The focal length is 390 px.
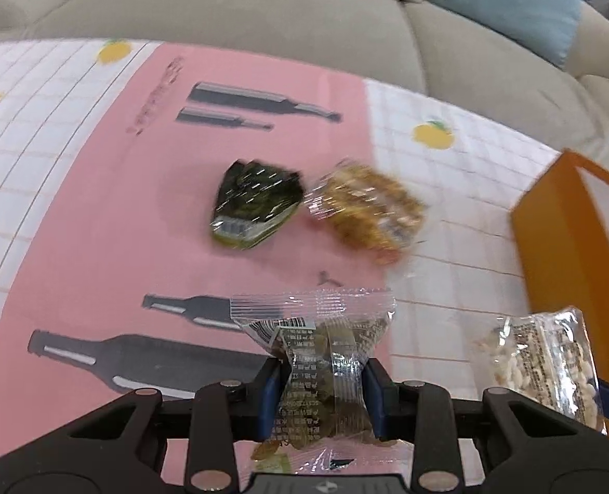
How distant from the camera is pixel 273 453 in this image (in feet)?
0.41

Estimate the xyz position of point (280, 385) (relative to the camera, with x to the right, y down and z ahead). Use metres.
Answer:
(-0.009, 0.047, 0.125)

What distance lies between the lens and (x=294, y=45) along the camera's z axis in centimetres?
52.8

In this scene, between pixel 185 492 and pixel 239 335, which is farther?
pixel 239 335

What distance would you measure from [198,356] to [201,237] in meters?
0.10

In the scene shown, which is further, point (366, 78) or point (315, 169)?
point (366, 78)

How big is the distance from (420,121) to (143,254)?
14.84 inches

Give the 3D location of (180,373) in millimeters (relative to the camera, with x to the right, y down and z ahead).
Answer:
(-81, 80, 231)

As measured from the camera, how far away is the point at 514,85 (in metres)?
0.66

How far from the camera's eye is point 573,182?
0.30 metres

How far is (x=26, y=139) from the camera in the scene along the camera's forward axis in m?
0.32

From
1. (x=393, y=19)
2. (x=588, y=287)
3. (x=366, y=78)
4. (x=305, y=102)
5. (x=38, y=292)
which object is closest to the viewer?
(x=38, y=292)

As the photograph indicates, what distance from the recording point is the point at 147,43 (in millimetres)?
456

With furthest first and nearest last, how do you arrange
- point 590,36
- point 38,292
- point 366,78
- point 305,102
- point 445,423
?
point 590,36, point 366,78, point 305,102, point 38,292, point 445,423

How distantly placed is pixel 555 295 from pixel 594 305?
0.168 feet

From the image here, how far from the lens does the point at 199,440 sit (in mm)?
70

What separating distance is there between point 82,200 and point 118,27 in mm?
371

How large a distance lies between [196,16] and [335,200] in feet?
1.46

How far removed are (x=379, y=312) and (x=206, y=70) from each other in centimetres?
41.0

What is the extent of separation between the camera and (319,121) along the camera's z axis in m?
0.42

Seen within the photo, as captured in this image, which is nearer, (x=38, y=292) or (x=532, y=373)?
(x=532, y=373)

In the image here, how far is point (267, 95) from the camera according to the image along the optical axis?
426 millimetres

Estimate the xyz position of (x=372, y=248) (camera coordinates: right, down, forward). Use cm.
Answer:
(5.6, 0.1, 32.0)
